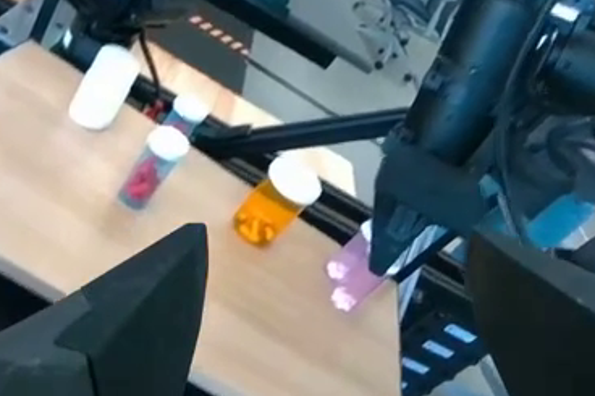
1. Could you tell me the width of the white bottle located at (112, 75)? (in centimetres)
3.4 centimetres wide.
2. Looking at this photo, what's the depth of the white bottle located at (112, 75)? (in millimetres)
Approximately 395 millimetres.
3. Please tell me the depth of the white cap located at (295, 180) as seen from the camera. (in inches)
About 16.2 inches from the camera.
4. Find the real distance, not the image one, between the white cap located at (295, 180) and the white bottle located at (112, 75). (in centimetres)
Just about 16.1 centimetres.
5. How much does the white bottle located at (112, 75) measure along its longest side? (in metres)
Roughly 0.066 metres at its longest.
